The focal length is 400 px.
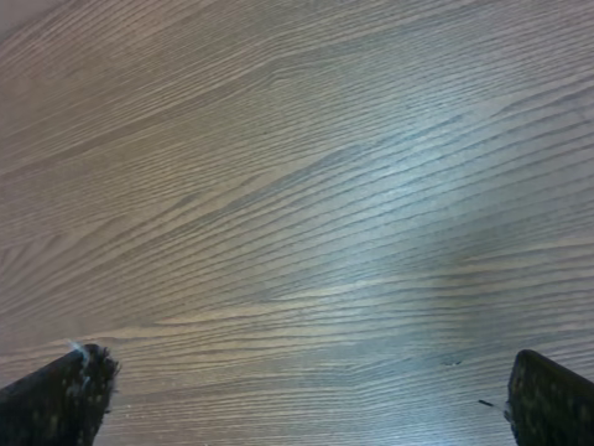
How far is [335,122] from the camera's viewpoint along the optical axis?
36.6 centimetres

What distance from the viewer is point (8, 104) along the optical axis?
0.50 m

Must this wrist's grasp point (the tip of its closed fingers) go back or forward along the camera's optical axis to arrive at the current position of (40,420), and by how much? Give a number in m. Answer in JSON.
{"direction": "back", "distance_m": 0.021}

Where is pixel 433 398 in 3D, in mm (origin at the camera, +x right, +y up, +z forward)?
(119, -152, 342)

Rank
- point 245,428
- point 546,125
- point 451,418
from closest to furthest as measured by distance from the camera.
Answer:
point 546,125, point 451,418, point 245,428

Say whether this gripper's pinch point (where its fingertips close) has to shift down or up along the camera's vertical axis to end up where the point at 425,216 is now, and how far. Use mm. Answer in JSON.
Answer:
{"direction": "up", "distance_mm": 40}

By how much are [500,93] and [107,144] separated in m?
0.40

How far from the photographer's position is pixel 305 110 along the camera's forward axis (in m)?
0.38

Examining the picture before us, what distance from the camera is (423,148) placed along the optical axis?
34.1 cm

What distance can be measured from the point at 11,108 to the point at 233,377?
0.42 m

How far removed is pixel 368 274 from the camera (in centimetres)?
35.9

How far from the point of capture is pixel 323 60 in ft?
1.21

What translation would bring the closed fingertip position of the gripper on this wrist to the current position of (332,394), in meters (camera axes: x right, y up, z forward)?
(0.029, -0.125, 0.277)

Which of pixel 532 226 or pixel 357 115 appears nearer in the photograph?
pixel 532 226

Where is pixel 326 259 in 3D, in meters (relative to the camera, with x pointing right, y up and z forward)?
(0.027, -0.034, 0.371)

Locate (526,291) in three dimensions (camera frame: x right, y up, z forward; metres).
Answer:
(0.187, -0.056, 0.316)

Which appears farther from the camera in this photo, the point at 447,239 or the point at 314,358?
the point at 314,358

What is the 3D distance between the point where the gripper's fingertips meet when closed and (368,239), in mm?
271

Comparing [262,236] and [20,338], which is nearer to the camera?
[262,236]

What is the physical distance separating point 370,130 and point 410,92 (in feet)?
0.15

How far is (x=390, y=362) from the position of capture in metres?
0.35

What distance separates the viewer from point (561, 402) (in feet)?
0.24

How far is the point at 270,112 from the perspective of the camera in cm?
38.7

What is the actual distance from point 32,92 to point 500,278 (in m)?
0.55

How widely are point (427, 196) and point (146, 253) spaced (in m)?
0.29

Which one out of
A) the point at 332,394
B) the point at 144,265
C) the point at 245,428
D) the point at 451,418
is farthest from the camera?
the point at 144,265

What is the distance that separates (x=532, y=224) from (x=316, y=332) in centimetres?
20.9
